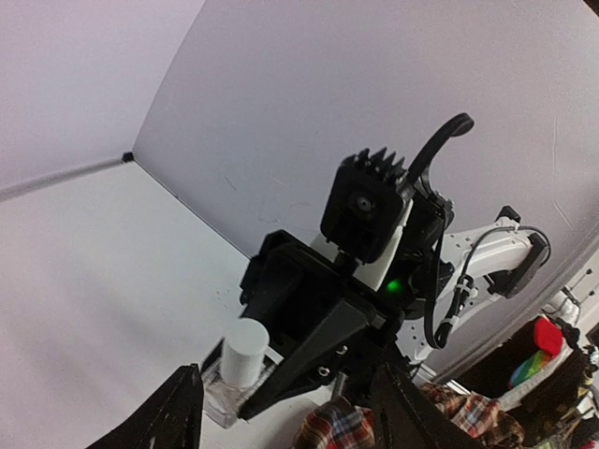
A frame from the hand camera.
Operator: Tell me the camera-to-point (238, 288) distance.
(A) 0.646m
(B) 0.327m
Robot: A
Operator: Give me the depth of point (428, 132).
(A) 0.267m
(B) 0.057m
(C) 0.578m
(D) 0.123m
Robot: C
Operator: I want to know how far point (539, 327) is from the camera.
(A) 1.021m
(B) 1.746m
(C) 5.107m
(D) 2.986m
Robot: A
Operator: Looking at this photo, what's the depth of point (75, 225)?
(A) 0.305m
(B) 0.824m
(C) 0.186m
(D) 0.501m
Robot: D
